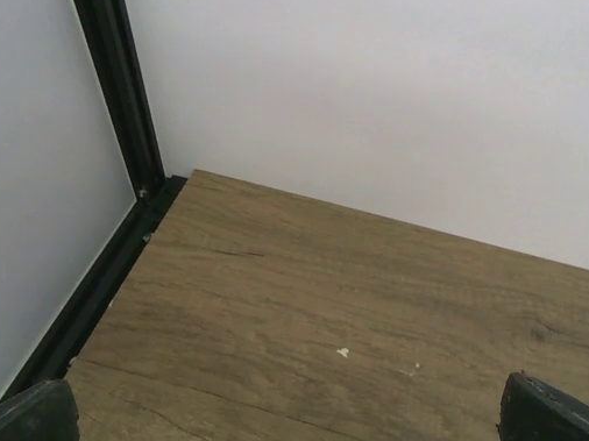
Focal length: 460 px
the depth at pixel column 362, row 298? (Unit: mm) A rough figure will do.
424 mm
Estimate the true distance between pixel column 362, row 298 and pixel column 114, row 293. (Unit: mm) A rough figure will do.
239 mm
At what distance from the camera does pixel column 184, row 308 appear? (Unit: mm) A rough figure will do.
407 mm
